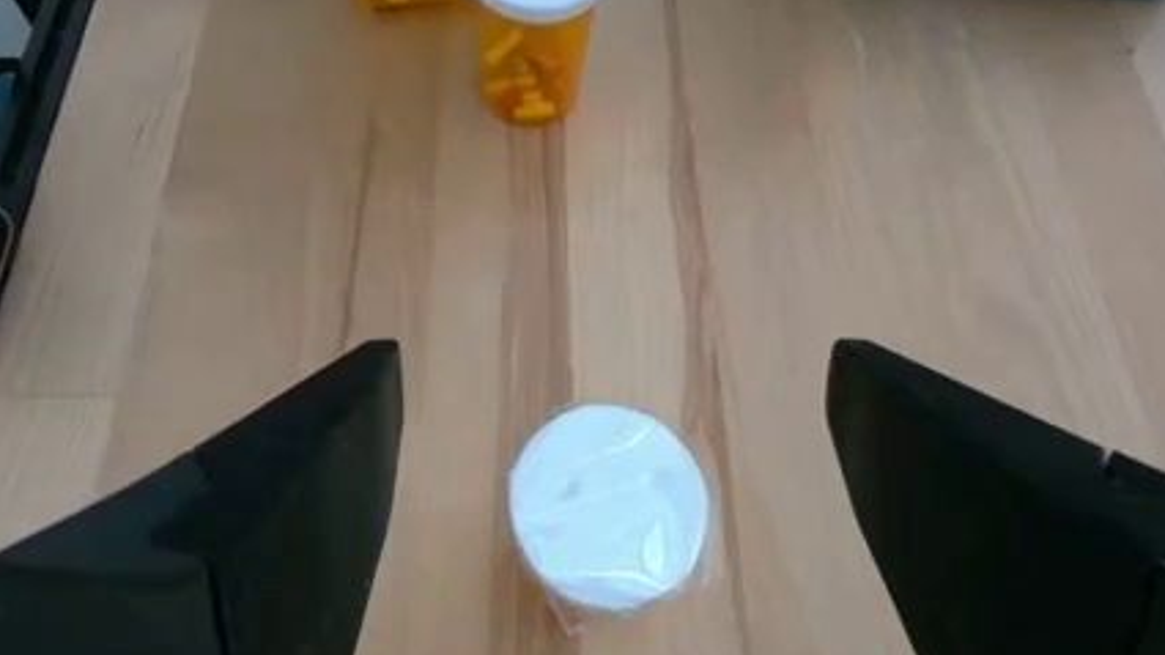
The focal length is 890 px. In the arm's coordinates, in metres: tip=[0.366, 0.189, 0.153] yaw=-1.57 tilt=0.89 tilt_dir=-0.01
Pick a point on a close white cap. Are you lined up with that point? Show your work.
Close white cap: at (612, 508)
Spot straight below the gripper: (569, 530)
Error right in the picture ≈ 0.010 m
Error up in the picture ≈ 0.005 m
Picture right, in the arm's axes = (cos(yaw), sin(yaw)) = (cos(-1.57), sin(-1.57)) = (0.001, -1.000)
Picture up, in the arm's axes = (-sin(yaw), cos(yaw)) = (1.000, 0.001)
Move = error right · picture right + error up · picture up = 0.010 · (0.001, -1.000) + 0.005 · (1.000, 0.001) = (0.005, -0.010) m
Target = tip + move = (0.366, 0.189) + (0.005, -0.010) = (0.371, 0.179) m
Length of the move = √(0.005² + (-0.010)²) = 0.011 m
Lined up (within 0.02 m)? 0.011 < 0.02, so yes
